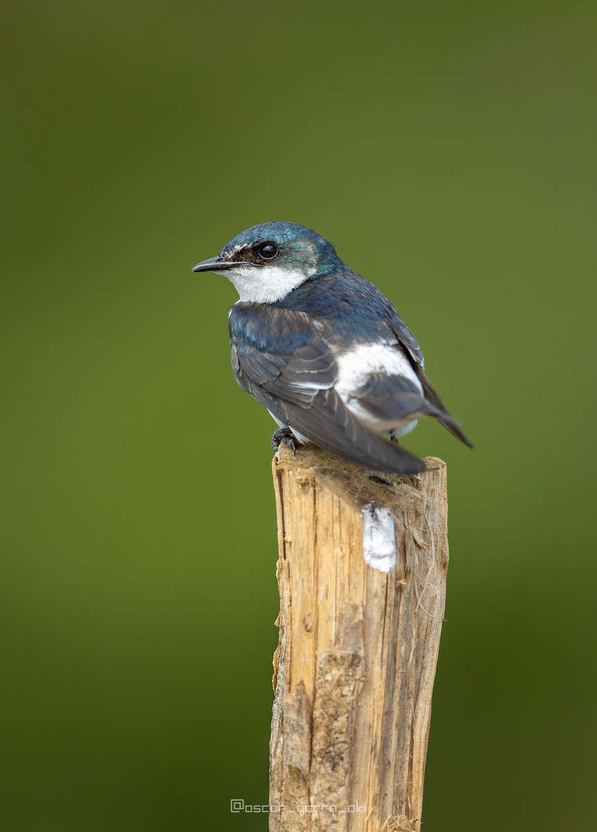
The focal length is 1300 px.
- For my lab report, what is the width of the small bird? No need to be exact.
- 43 millimeters
